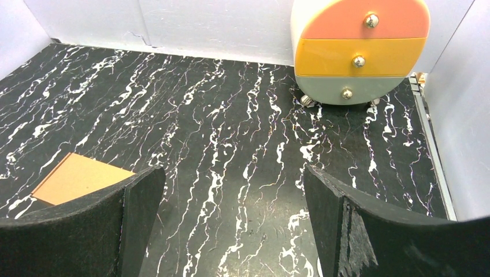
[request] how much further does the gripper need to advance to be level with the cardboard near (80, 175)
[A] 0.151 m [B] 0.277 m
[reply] A
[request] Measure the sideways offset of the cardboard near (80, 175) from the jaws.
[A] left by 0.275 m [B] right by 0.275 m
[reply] A
